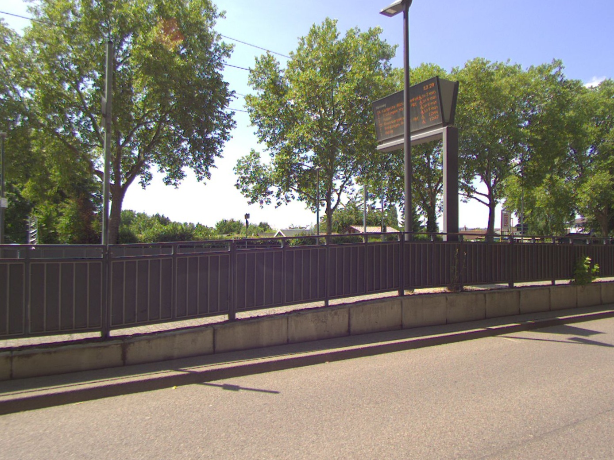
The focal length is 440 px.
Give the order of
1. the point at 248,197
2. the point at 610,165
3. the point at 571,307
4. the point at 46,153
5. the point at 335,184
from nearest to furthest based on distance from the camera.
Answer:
the point at 571,307, the point at 46,153, the point at 248,197, the point at 335,184, the point at 610,165

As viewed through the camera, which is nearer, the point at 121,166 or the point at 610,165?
the point at 121,166

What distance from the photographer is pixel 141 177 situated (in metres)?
30.5

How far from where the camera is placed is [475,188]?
160ft

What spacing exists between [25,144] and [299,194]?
20.4 meters

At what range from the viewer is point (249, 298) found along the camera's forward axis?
5.25 meters

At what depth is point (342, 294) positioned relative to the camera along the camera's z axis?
6.37 meters

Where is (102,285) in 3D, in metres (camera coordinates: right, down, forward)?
(-2.10, 0.54, 4.31)

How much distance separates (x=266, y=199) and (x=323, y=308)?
96.3 ft

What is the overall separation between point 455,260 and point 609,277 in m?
5.19

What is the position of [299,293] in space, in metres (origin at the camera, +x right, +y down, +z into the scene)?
(-0.10, 0.81, 5.79)

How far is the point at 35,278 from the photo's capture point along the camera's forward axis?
399cm

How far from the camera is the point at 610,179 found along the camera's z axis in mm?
62700

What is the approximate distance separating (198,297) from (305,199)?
115ft

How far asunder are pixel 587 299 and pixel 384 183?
38225mm

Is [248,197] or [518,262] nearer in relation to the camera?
[518,262]

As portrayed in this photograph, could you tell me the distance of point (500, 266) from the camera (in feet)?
27.1

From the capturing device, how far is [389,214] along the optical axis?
61.9 meters

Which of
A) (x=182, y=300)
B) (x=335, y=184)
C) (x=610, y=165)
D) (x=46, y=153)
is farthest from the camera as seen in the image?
(x=610, y=165)

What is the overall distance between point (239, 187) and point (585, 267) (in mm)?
27316

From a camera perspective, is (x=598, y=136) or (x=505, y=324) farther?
(x=598, y=136)

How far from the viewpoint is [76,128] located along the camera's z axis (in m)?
24.4

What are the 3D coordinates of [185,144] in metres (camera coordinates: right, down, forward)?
(-8.77, -5.93, 30.80)
